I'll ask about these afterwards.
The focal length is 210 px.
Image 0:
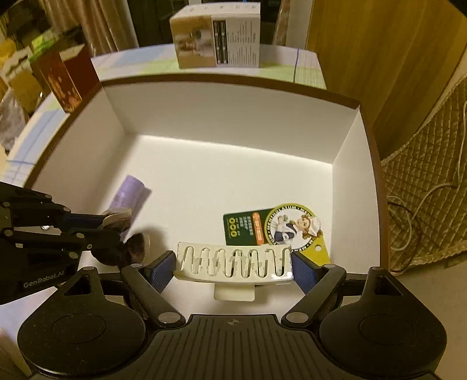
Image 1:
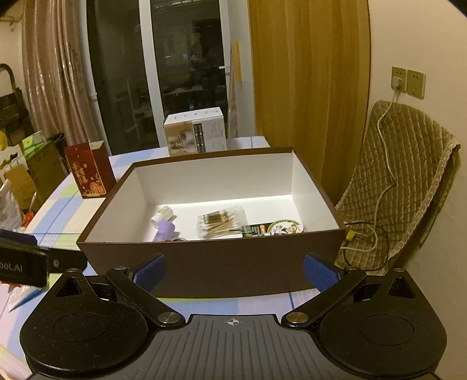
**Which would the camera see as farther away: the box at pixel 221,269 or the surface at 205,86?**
surface at 205,86

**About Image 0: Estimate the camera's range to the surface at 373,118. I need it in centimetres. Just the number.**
60.8

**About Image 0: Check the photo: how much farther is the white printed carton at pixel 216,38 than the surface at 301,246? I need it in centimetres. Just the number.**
11.6

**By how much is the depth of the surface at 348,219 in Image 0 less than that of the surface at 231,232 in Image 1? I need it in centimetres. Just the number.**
19.8

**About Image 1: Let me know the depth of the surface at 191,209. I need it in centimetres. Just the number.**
47.2

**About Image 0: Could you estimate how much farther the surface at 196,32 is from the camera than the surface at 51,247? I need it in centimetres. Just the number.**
23.1

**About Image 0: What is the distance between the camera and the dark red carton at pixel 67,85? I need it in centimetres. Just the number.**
30.3

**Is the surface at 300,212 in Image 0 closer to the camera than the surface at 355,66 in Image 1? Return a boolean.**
True

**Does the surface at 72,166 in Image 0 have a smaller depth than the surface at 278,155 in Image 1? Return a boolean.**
True

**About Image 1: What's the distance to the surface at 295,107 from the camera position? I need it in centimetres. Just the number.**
75.0

